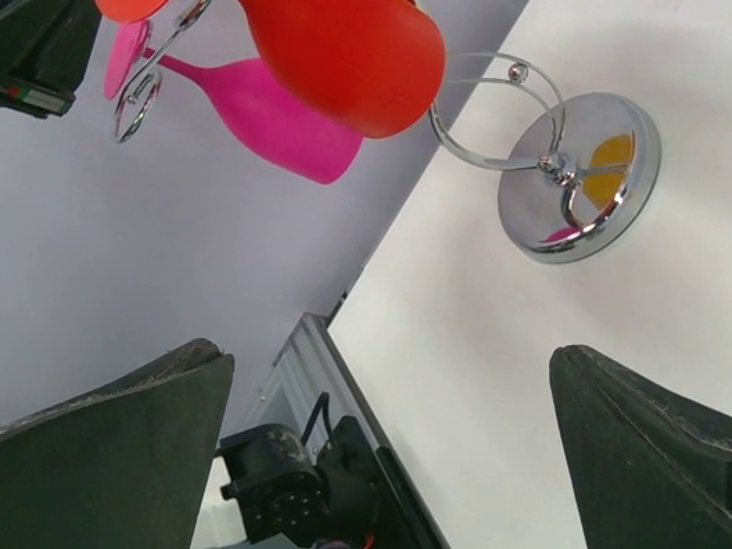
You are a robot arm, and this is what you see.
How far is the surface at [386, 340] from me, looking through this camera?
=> 25.1 inches.
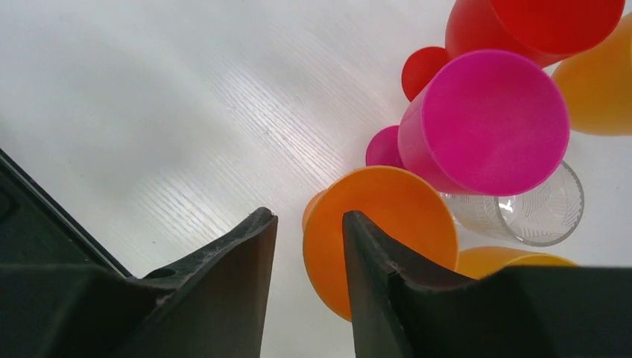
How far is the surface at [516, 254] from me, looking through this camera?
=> 7.4 inches.
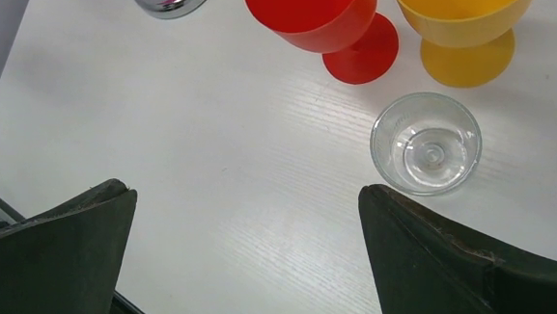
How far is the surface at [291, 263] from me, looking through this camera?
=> 16.5 inches.
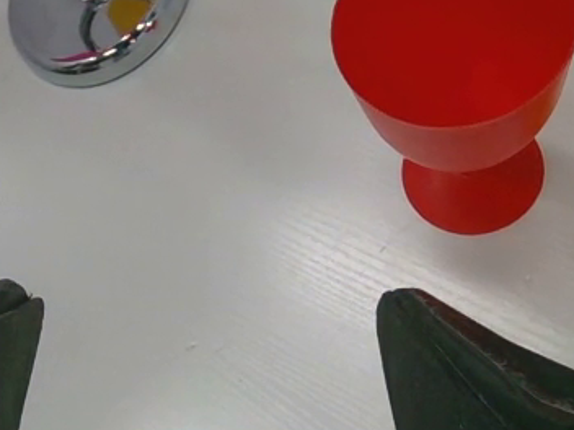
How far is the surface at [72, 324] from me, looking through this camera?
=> 17.5 inches.
